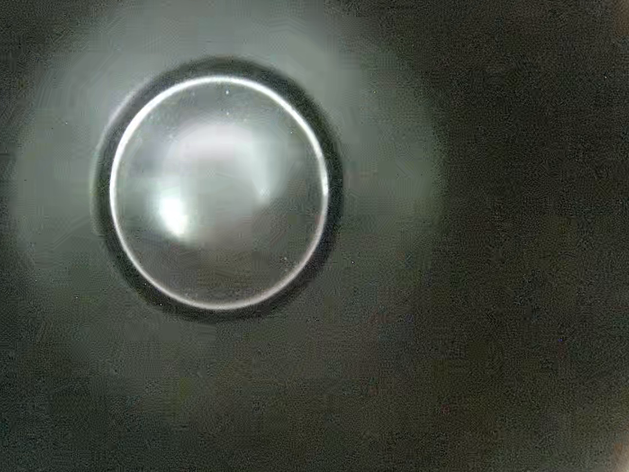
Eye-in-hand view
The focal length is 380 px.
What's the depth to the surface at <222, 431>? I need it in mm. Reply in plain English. 81 mm.
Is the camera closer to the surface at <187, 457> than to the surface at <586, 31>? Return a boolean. false
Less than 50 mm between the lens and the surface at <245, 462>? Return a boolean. false
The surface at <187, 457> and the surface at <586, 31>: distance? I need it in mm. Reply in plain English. It's about 102 mm.
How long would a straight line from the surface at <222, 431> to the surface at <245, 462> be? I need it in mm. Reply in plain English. About 10 mm apart.
